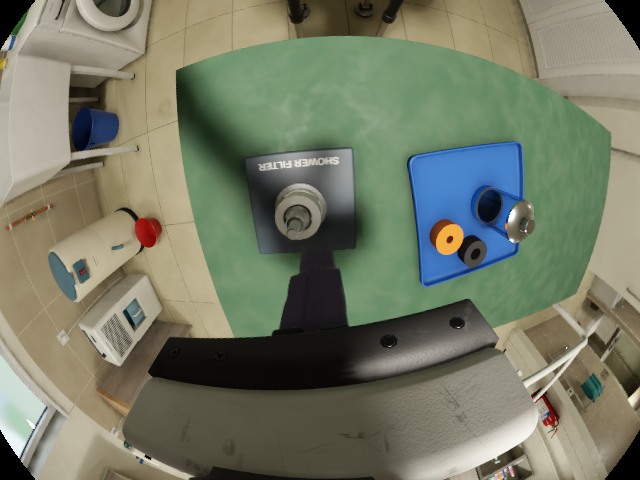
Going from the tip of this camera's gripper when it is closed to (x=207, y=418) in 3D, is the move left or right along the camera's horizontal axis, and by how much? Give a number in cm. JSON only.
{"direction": "left", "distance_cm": 2.7}

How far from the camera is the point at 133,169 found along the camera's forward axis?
1032mm

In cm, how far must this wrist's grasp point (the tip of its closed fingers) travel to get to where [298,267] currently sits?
17.2

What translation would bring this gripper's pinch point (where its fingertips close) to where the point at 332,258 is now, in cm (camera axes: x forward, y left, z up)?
(-1.8, -0.8, 0.4)

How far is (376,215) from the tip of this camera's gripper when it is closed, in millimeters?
162

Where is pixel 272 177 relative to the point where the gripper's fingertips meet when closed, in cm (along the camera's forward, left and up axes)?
(10.2, 5.6, 8.9)

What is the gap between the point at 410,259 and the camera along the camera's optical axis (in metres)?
0.314

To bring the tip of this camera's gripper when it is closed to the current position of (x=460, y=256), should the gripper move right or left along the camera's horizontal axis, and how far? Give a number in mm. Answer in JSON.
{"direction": "right", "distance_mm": 215}

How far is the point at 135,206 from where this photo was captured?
1.131m

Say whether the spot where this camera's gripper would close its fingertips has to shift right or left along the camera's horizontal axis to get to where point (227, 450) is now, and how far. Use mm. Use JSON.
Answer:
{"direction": "left", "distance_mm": 19}

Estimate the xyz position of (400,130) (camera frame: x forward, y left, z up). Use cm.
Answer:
(24.2, -10.0, 13.5)

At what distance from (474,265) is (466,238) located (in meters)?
0.045

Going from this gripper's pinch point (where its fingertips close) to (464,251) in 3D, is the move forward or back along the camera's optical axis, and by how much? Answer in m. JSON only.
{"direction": "forward", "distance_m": 0.131}

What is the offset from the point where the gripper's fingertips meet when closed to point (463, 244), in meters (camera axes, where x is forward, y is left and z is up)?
(0.137, -0.216, 0.008)

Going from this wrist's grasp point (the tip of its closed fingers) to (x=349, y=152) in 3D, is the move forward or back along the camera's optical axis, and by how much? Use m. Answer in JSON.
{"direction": "forward", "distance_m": 0.090}

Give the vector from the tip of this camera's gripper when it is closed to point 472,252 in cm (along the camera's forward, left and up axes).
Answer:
(14.8, -24.4, -0.5)

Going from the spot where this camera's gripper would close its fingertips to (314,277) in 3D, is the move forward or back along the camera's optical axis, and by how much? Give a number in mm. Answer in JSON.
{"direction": "back", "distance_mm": 36}

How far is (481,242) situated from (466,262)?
3.8cm

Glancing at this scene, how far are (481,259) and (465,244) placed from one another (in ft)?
0.138

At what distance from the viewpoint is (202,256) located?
1.270 metres
